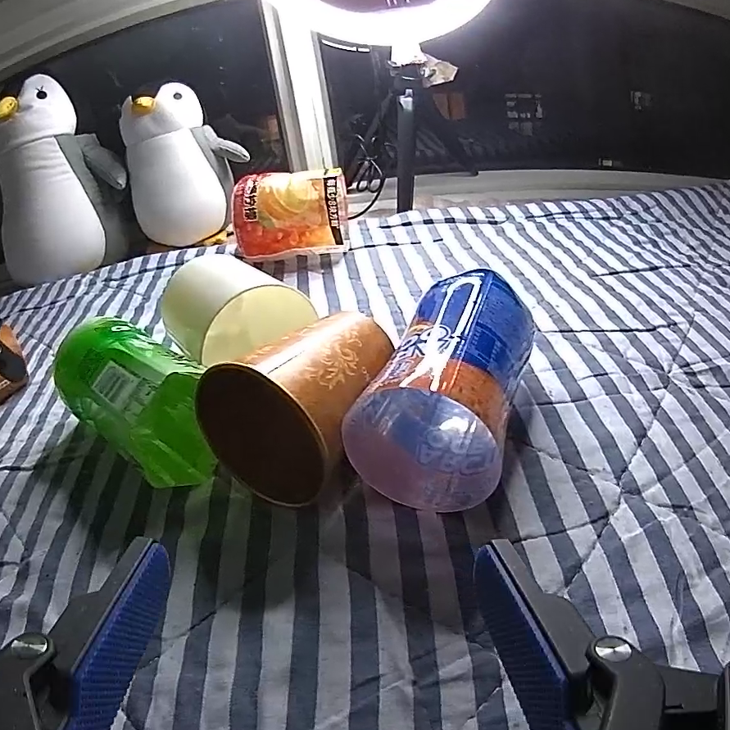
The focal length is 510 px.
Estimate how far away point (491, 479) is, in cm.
18.8
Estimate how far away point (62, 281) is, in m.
0.54
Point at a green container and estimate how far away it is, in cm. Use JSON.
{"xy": [133, 397], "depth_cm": 22.2}
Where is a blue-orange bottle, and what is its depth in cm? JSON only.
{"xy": [441, 393], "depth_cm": 18.1}
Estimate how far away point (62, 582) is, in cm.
21.0
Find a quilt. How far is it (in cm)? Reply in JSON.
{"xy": [686, 418], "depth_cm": 22.6}
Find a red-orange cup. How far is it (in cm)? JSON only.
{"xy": [317, 376], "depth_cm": 20.9}
